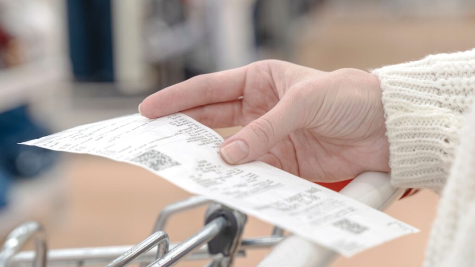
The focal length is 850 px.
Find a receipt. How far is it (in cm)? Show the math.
Location: (233, 184)
Opposite edges: (27, 141), (418, 230)
Size in pixels = √((418 - 27)² + (230 - 141)²) = 401 px
Real size ≈ 22.0 cm
Depth = focal length · real size / size in pixels = 850 · 22.0 / 401 = 46.6 cm
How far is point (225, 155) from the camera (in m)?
0.49
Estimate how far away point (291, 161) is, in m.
0.60
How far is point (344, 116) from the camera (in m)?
0.55
